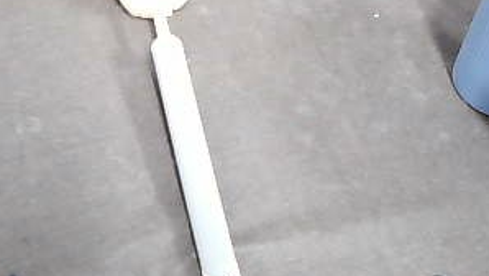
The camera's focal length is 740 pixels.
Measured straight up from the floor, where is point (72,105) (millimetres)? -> 0 mm
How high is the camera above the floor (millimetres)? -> 357 mm
